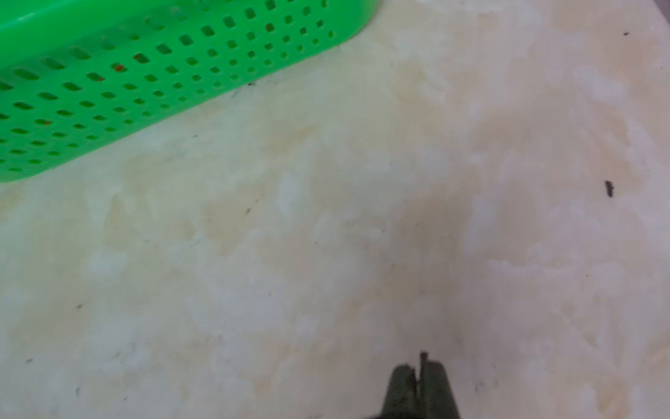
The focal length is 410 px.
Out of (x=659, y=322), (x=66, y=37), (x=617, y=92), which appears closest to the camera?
(x=66, y=37)

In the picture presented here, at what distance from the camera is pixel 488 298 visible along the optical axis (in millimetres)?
157

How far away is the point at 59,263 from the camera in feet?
0.634

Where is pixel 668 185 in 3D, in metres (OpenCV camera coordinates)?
(0.145, -0.009, 0.152)

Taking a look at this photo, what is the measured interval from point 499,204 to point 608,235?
0.155ft

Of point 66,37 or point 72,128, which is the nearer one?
point 66,37

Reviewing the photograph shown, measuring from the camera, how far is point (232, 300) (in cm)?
17.7

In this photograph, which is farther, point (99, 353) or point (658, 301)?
point (99, 353)

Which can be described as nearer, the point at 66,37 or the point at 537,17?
the point at 66,37

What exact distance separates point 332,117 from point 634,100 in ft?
0.464

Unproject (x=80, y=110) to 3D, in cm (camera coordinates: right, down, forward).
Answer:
(-8.6, -3.3, 16.0)

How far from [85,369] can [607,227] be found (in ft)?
0.696

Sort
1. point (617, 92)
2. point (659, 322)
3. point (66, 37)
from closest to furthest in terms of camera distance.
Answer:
point (66, 37) < point (659, 322) < point (617, 92)

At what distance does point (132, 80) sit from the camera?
153mm

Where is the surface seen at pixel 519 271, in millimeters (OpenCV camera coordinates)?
(76, 24, 157)

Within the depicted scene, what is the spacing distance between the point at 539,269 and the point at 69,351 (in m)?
0.185

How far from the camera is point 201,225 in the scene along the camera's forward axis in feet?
0.610

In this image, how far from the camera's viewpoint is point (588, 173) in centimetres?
16.0

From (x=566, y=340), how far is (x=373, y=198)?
0.093 m

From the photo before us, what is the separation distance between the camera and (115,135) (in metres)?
0.190

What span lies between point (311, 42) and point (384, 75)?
0.119 feet

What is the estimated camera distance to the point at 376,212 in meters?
0.173

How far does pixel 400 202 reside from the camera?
0.172m
